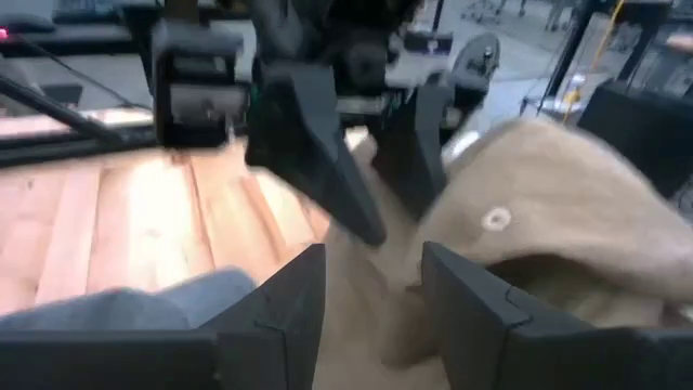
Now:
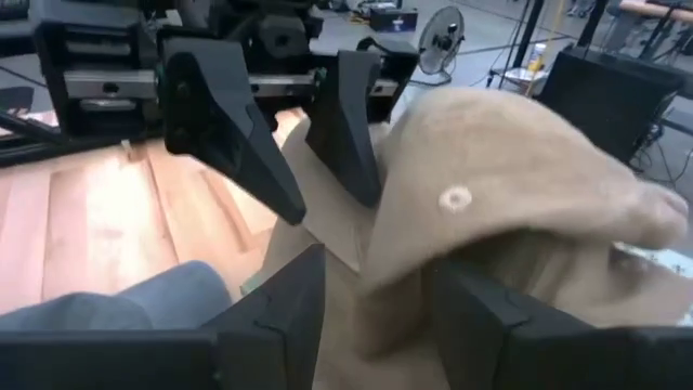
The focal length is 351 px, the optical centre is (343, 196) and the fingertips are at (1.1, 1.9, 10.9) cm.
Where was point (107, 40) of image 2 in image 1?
[209, 60]
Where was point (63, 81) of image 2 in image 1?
[169, 96]
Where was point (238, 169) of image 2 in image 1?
[322, 191]
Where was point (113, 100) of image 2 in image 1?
[204, 113]
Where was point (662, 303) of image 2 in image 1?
out of view
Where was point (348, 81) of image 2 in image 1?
[424, 112]
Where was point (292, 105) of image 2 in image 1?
[357, 123]
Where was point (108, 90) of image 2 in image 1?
[200, 108]
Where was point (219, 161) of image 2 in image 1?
[299, 181]
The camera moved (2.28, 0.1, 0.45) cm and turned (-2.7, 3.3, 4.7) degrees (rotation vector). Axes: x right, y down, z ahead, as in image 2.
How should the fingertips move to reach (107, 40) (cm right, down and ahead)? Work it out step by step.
In image 1: (209, 60)
Lens distortion: small
Without the rotation = (209, 60) rotated by (2.7, -3.3, -4.7) degrees = (170, 50)
Parallax in x = 170 − 107 = 63 px
Pixels from centre = 170 − 343 = -173 px
Depth = (focal length × move right − pixels from centre × move ahead) ÷ parallax = (351 × 2.28 − (-173) × 0.45) ÷ 63 = (800.28 − (-77.85)) ÷ 63 = 878.13 ÷ 63 = 13.9 cm
Right of the camera ≈ -9.5 cm
Down from the camera ≈ -6.3 cm
From the fingertips = (right, down, depth) − fingertips = (-9.5, -6.3, 13.9) − (1.1, 1.9, 10.9) = (-10.6, -8.2, 3.0) cm
Between the fingers? no
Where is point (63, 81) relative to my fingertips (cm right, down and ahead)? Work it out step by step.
In image 1: (169, 96)
Lens distortion: small
Without the rotation = (169, 96) rotated by (2.7, -3.3, -4.7) degrees = (132, 91)
Parallax in x = 132 − 63 = 69 px
Pixels from centre = 132 − 343 = -211 px
Depth = (focal length × move right − pixels from centre × move ahead) ÷ parallax = (351 × 2.28 − (-211) × 0.45) ÷ 69 = (800.28 − (-94.95)) ÷ 69 = 895.23 ÷ 69 = 13.0 cm
Right of the camera = (x − centre x) × depth ÷ focal length = (63 − 343) × 13.0 ÷ 351 = -10.4 cm
Down from the camera = (y − centre y) × depth ÷ focal length = (81 − 196) × 13.0 ÷ 351 = -4.3 cm
From the fingertips = (right, down, depth) − fingertips = (-10.4, -4.3, 13.0) − (1.1, 1.9, 10.9) = (-11.5, -6.2, 2.1) cm
Between the fingers? no
